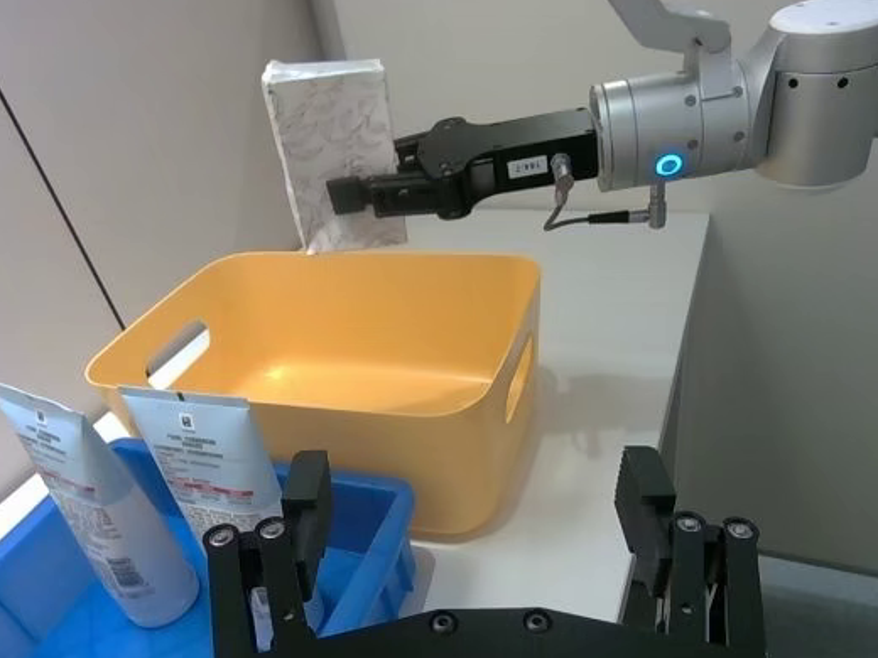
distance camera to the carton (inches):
13.7
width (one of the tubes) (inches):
1.7
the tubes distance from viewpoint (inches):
13.3
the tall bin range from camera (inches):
23.4
